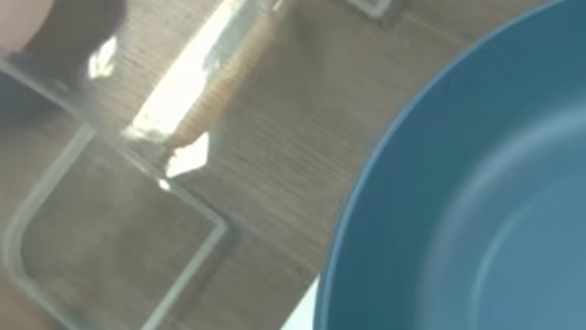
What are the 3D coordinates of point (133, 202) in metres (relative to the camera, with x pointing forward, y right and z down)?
(0.266, -0.064, 0.015)

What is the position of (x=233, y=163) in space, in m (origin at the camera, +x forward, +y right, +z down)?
(0.260, -0.023, -0.001)

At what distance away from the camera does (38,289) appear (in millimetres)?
269

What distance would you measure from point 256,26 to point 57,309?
14.1 cm

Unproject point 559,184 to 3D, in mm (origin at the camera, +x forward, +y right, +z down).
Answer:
(133, 58, 4)

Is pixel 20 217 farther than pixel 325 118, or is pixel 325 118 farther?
pixel 20 217

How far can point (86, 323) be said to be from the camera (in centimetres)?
26.2

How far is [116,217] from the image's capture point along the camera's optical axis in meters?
0.266

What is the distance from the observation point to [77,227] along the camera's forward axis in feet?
0.884

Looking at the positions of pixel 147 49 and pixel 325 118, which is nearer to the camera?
pixel 325 118

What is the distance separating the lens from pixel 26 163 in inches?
10.98

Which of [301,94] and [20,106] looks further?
[20,106]

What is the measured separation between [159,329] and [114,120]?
0.088 metres

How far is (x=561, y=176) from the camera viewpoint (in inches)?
5.22

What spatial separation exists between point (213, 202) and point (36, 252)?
7.8 cm

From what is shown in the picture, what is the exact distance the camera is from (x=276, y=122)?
25.9 centimetres

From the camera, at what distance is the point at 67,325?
264 millimetres

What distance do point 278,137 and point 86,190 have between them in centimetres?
8.3

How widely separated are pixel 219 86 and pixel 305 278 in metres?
0.086

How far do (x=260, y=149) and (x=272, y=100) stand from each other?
0.068 ft

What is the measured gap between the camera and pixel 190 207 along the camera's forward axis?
0.854 ft
